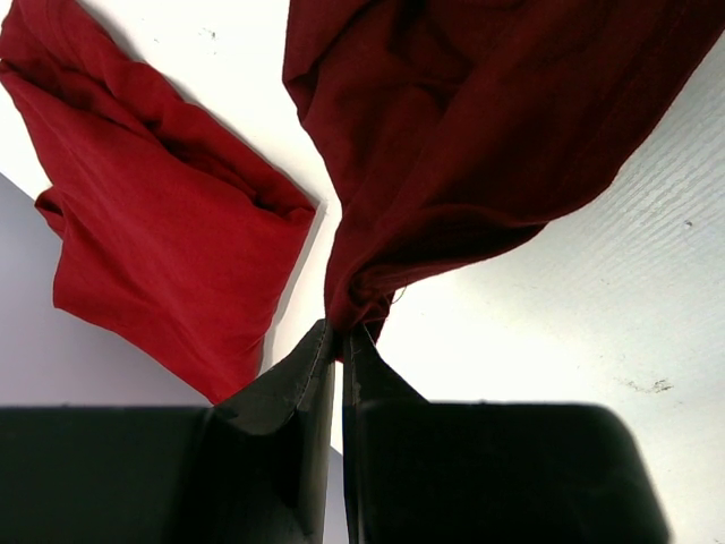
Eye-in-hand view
### What's the as-the-crow-flies distance from point [426, 268] to point [22, 210] (cm)?
52.8

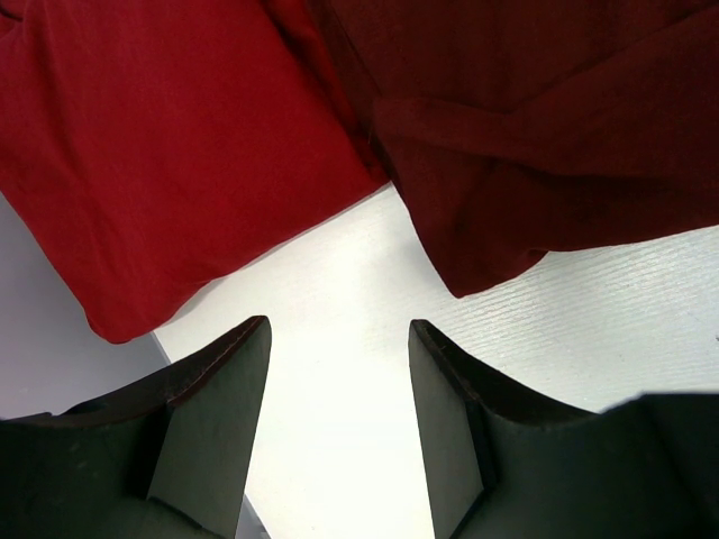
### What's the as-the-crow-flies distance from point [351, 336] to point [355, 126] (cm)?
12.7

